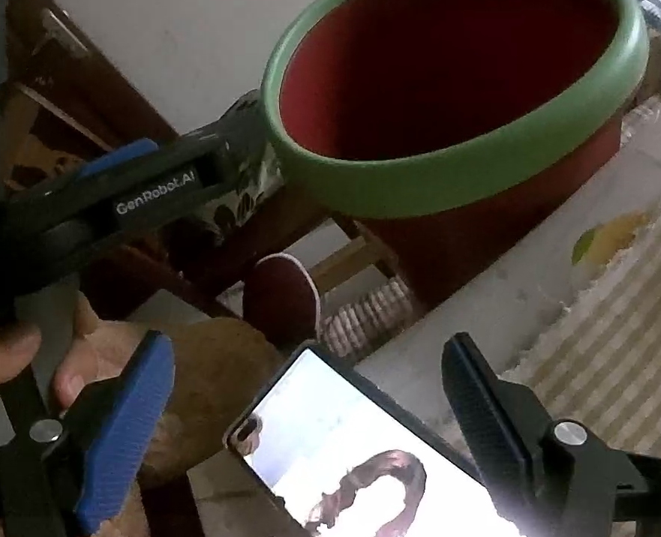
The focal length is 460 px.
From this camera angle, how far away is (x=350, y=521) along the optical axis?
0.174 metres

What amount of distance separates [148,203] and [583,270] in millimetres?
183

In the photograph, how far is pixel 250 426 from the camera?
0.220 meters

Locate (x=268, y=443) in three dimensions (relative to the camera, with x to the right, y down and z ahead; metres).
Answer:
(-0.029, 0.085, 0.211)

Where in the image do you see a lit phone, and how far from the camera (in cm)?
[381, 499], 17.4 cm

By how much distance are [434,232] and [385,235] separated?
0.127ft

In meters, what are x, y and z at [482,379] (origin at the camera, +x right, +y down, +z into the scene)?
(0.034, 0.025, 0.097)

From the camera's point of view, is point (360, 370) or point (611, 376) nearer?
point (611, 376)

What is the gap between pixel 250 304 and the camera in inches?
24.76

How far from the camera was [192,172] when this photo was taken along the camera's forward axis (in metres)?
0.146

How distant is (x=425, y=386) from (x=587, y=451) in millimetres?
132

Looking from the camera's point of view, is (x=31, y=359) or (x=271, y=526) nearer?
(x=31, y=359)

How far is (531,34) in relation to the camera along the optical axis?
11.59 inches

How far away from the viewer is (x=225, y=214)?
0.909m

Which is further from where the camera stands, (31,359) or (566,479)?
(31,359)

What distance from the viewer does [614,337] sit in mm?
167

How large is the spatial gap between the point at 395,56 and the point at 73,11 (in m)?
1.205

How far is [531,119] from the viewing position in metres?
0.165
